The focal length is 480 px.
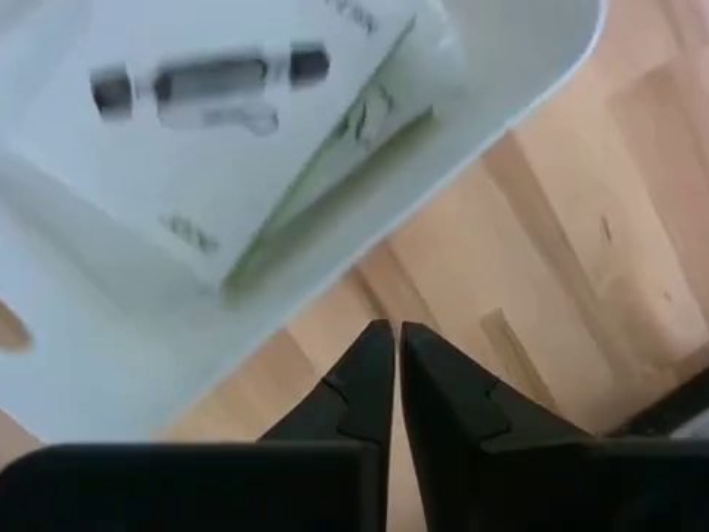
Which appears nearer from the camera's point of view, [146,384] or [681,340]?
[146,384]

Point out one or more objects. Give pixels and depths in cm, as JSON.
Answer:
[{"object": "white tray", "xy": [510, 89], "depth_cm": 19.7}]

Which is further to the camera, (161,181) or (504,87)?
(504,87)

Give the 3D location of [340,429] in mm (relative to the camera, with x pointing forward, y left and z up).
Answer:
(61, 2, -21)

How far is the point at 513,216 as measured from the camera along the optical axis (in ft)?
0.712

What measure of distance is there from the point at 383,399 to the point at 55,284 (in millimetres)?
181

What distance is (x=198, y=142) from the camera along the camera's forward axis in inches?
6.60

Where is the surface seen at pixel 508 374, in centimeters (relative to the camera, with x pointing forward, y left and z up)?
(23.4, -7.6, -5.3)

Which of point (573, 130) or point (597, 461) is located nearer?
point (597, 461)

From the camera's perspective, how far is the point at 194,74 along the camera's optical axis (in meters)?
0.159

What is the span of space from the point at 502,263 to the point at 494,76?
8.2 centimetres

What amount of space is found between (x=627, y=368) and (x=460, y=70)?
6.69 inches

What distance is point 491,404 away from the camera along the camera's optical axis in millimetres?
68

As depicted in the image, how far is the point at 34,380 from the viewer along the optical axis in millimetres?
204

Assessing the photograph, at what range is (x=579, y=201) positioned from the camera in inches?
8.65

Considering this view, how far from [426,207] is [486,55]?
0.066 m

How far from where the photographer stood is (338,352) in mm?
221

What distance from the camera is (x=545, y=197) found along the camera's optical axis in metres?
0.217
